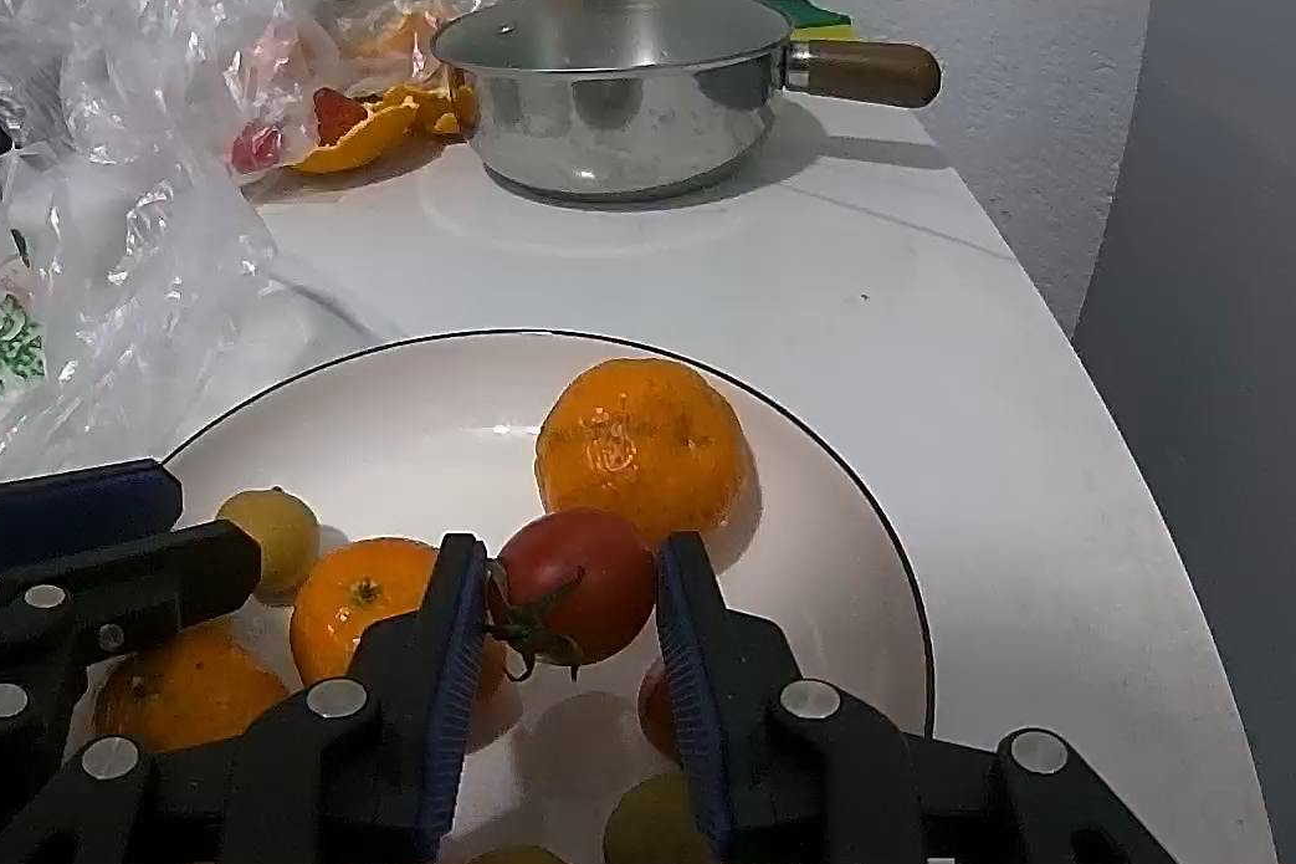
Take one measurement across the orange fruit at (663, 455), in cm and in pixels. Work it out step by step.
Physical span ≈ 4.2 cm
Edges: (550, 412), (743, 486)
Span in the image = √((743 − 550)² + (486 − 412)²) = 207 px
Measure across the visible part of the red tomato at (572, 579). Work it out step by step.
Physical span ≈ 2.5 cm
Edges: (572, 510), (572, 668)
Span in the image = 668 − 510 = 158 px
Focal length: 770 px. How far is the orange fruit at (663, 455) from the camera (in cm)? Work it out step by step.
Depth = focal length × physical span ÷ span in the image = 770 × 4.2 ÷ 207 = 15.6 cm
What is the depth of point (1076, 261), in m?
0.633
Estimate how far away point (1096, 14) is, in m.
0.491
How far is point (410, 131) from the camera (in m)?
0.380
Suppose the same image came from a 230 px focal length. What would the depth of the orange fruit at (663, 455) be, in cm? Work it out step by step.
Depth = focal length × physical span ÷ span in the image = 230 × 4.2 ÷ 207 = 4.7 cm
